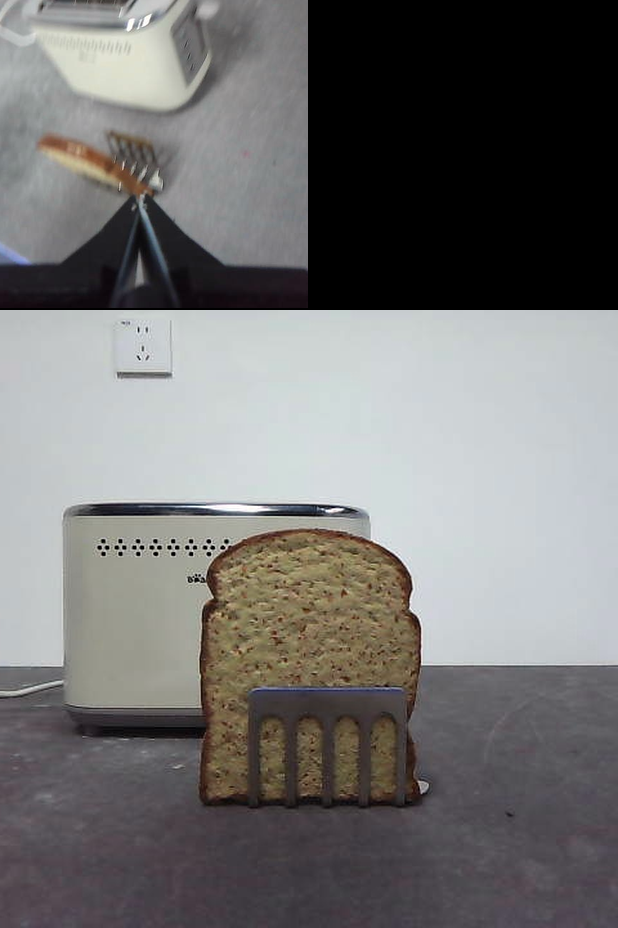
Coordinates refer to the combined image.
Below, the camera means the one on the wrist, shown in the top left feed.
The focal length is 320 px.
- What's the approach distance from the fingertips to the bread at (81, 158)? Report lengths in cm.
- 20cm.
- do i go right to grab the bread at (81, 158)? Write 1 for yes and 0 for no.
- 0
